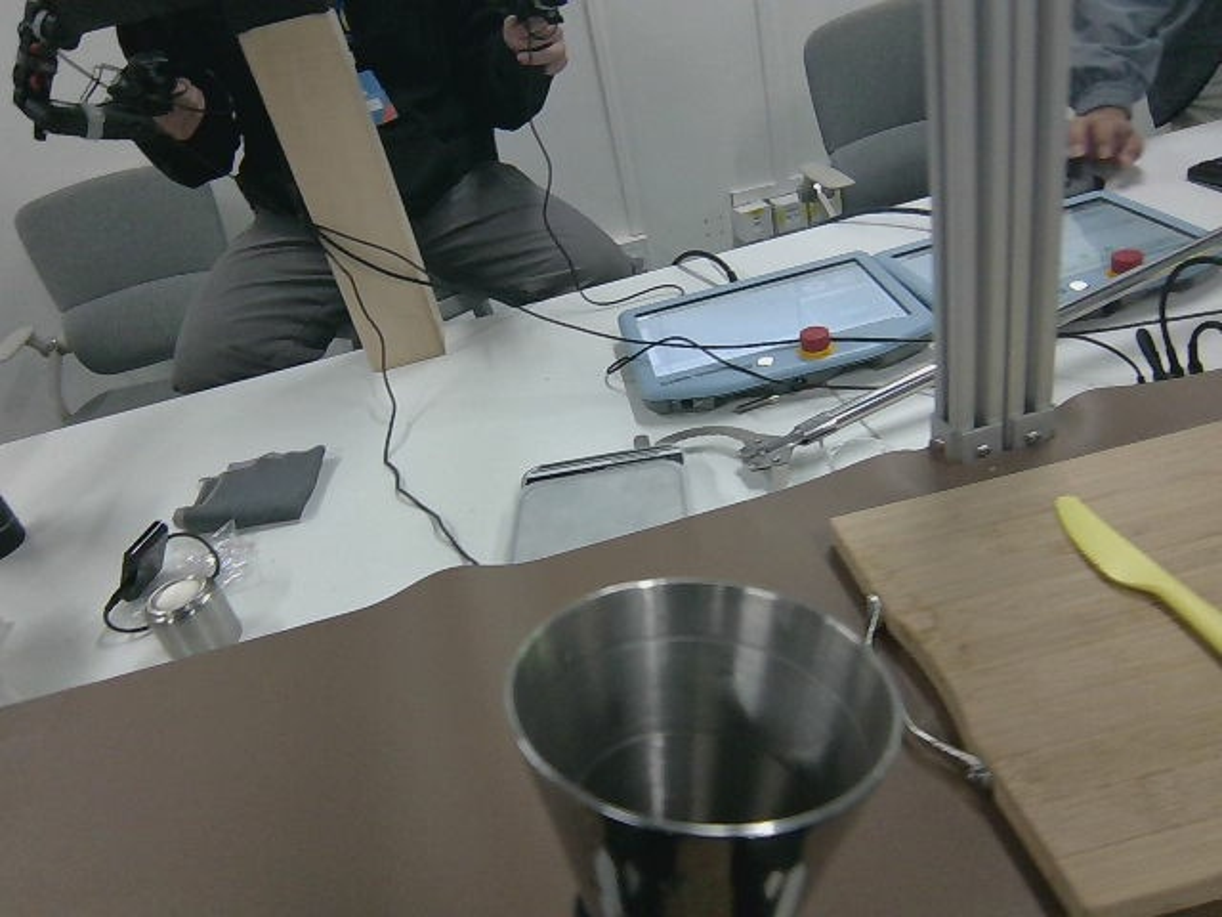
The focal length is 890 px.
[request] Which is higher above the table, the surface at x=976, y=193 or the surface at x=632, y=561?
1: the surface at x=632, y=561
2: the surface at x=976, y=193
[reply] 2
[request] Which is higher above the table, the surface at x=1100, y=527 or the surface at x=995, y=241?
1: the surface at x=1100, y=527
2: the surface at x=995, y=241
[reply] 2
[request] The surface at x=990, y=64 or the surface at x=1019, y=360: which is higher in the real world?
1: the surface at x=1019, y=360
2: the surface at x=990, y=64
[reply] 2
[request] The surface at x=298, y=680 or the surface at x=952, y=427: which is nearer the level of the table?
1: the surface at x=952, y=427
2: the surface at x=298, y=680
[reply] 2
